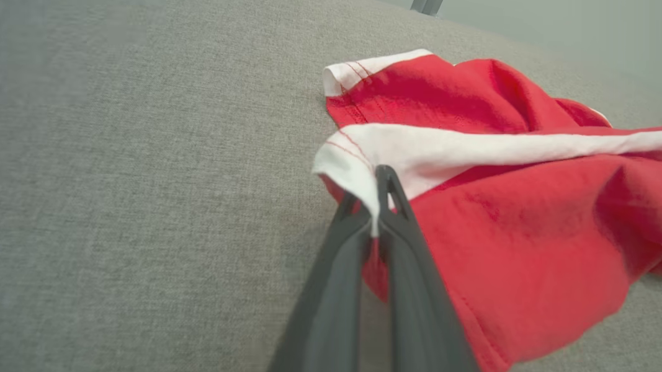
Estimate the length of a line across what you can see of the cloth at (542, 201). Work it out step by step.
Actual span: about 17.9 cm
Edge pixels: (472, 60), (601, 319)
Apparent span = sqrt((601 - 472)^2 + (319 - 60)^2) = 289 px
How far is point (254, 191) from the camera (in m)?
0.144
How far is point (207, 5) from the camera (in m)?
0.228
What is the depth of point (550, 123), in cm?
19.6
